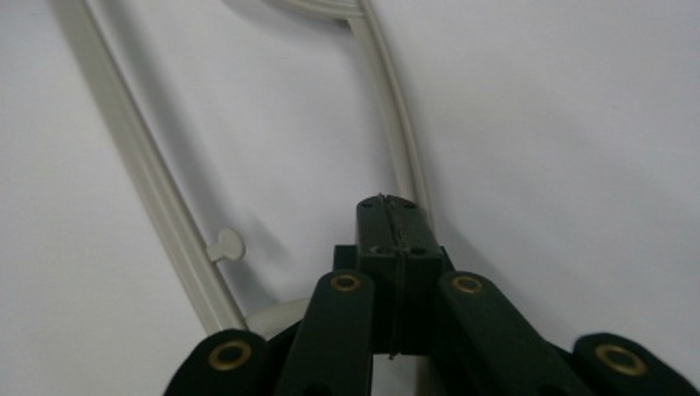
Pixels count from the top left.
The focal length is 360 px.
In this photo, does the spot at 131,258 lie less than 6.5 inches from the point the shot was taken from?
yes
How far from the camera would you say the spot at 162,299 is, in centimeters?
The spot at 162,299 sits about 10.6 centimeters away.
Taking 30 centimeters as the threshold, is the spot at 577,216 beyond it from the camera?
no
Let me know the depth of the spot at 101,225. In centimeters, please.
13.0 centimeters, roughly.
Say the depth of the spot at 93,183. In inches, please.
It's roughly 5.2 inches from the lens.
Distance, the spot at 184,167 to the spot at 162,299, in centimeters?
That's roughly 5.1 centimeters.
